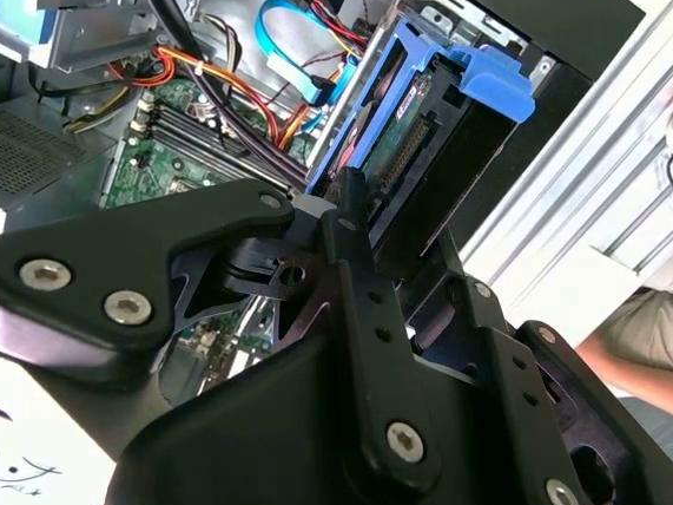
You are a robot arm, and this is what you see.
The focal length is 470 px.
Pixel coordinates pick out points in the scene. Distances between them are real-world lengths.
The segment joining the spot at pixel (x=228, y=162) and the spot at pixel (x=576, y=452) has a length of 37 cm.
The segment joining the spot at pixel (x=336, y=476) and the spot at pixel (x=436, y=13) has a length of 22 cm.
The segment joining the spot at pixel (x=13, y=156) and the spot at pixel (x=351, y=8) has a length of 28 cm.
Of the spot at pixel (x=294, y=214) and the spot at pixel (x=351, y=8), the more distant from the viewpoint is the spot at pixel (x=351, y=8).
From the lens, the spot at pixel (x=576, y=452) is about 10 cm away.
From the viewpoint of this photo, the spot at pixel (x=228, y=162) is 42 cm away.
